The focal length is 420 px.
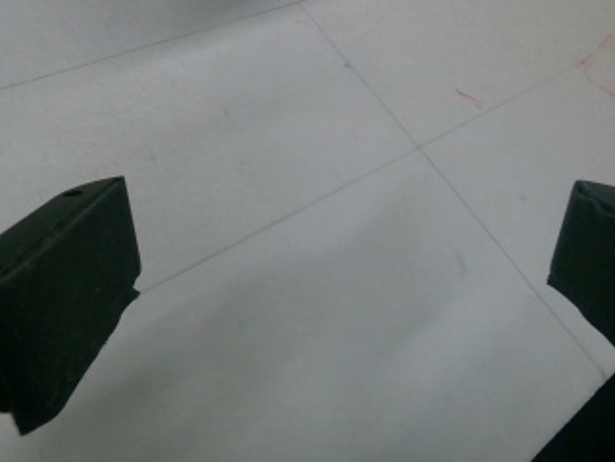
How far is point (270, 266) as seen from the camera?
0.456 feet

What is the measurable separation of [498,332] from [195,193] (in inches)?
4.54

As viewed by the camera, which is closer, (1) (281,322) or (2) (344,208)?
(1) (281,322)

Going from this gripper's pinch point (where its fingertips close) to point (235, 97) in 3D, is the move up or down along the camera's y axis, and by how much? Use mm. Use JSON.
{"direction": "up", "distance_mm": 48}

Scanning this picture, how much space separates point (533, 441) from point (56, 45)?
0.725 ft

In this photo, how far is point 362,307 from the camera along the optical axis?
13.8 cm

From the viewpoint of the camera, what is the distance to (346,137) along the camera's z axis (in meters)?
0.17

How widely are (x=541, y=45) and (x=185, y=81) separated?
17.9 cm

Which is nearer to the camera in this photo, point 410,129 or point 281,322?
point 281,322

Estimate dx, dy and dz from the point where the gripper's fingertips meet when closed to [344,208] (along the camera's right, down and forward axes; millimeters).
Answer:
(6, -4, 45)

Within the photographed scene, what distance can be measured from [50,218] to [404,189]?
0.400 feet

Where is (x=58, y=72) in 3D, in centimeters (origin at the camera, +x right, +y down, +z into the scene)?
(-9.4, -6.0, 15.9)

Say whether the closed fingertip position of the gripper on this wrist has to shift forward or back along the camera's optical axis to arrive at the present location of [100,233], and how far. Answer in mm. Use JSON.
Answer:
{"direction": "back", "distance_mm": 32}

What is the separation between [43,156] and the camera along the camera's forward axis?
5.64 inches

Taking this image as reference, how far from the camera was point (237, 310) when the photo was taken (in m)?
0.13

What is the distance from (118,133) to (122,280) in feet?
0.29

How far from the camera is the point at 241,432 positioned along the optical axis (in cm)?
11.7

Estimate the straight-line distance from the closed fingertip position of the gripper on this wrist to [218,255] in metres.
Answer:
0.05

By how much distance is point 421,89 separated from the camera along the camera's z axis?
184 mm

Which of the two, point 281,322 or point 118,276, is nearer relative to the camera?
point 118,276

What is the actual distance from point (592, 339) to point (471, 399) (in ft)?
0.18

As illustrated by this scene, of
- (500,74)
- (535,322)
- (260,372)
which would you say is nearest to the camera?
(260,372)

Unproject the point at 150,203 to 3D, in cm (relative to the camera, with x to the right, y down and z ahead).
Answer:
(-5.3, -0.9, 14.2)

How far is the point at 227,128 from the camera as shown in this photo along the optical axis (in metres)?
0.16

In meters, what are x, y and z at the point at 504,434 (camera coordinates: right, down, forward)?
(0.062, 0.063, 0.128)

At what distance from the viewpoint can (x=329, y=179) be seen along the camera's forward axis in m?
0.16

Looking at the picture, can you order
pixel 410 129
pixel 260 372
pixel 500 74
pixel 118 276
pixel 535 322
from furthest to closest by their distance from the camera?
pixel 500 74
pixel 410 129
pixel 535 322
pixel 260 372
pixel 118 276
